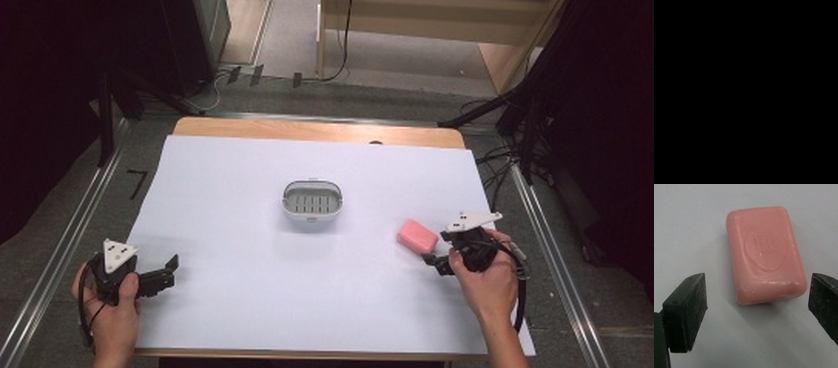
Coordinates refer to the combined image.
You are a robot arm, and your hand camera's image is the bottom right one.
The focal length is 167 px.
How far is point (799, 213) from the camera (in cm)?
16.6
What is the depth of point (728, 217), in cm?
13.2
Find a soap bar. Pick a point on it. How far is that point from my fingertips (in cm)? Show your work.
Where the fingertips would meet: pixel (758, 285), depth ~ 11.2 cm
Soap bar: pixel (764, 253), depth ~ 12.1 cm
Ahead = object depth - fingertip depth = 12.1 - 11.2 = 0.9 cm
Right of the fingertips ~ 0.6 cm
Down from the fingertips ~ -2.3 cm
Straight-line distance = sqrt(ahead**2 + right**2 + down**2) = sqrt(0.9**2 + 0.6**2 + (-2.3)**2) = 2.5 cm
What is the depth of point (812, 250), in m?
0.15
